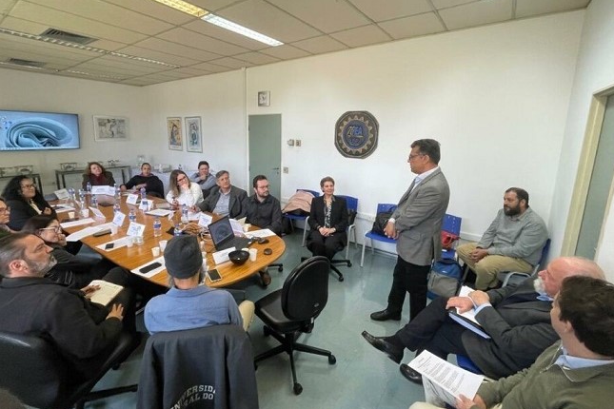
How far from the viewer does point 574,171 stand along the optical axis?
241 cm

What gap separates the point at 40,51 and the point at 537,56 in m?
6.49

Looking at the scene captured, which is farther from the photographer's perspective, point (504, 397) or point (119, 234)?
point (119, 234)

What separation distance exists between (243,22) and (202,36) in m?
0.80

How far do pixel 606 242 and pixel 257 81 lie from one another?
5.02 meters

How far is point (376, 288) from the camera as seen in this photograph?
10.8 ft

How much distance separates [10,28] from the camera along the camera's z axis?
10.7 ft

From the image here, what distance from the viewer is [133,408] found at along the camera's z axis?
170 cm

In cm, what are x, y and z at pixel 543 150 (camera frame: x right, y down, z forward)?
(242, -55, 309)

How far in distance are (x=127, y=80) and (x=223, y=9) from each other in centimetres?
514

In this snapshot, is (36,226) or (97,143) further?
(97,143)

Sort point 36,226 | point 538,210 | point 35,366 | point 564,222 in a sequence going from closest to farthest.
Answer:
point 35,366 < point 36,226 < point 564,222 < point 538,210

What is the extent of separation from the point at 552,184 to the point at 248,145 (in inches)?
178

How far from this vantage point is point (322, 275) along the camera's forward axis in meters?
1.88

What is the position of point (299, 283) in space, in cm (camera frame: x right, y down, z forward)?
(-5, 48, 174)

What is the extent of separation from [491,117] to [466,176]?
26.9 inches

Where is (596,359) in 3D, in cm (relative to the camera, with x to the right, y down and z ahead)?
(96, 52, 100)

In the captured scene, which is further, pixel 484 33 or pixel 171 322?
pixel 484 33

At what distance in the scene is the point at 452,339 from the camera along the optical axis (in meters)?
1.83

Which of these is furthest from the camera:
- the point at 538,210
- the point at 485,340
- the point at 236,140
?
the point at 236,140

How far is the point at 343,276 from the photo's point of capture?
138 inches

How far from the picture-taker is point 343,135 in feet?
14.3

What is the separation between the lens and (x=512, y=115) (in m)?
3.19
